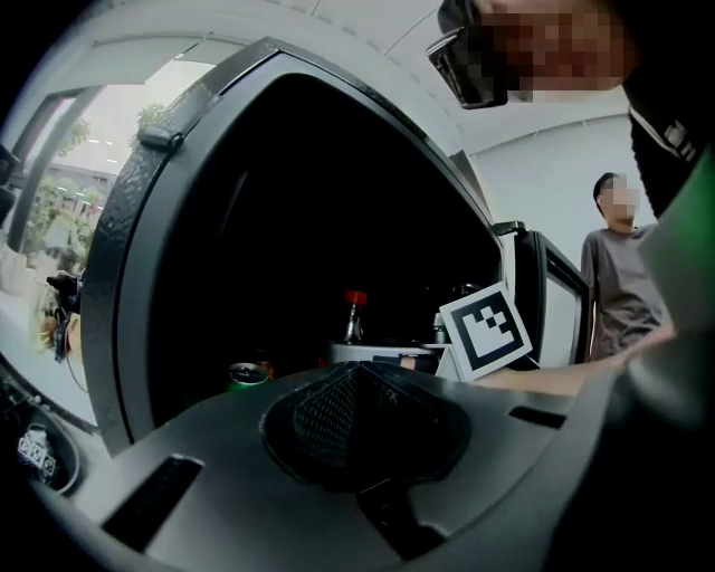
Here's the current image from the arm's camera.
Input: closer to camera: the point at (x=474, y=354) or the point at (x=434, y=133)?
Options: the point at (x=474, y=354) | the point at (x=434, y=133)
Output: the point at (x=474, y=354)
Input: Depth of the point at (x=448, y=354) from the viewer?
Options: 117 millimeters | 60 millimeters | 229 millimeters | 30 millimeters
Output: 117 millimeters
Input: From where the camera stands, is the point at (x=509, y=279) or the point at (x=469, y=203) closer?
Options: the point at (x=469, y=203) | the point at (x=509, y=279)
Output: the point at (x=469, y=203)
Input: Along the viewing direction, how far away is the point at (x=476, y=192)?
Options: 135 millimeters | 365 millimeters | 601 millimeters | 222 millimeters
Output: 601 millimeters
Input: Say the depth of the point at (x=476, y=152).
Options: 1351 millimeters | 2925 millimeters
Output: 1351 millimeters
